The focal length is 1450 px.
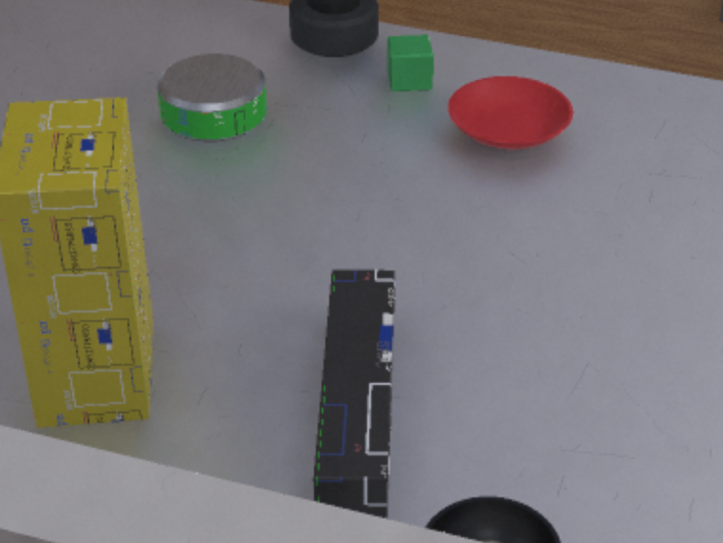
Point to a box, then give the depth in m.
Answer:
(75, 260), 0.830 m

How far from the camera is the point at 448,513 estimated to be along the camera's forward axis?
2.690ft

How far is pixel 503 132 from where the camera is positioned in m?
1.152

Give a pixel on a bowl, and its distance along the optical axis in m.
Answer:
[510, 111], 1.176 m

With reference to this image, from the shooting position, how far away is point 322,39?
1.238 m

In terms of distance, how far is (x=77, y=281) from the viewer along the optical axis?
2.753ft

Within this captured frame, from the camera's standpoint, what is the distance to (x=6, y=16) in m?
1.310

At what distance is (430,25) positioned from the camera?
2.808m

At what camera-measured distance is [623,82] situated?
3.997ft

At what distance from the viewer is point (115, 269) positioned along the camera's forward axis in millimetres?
836

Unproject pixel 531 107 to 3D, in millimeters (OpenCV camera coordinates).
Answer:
(139, -134, 1178)
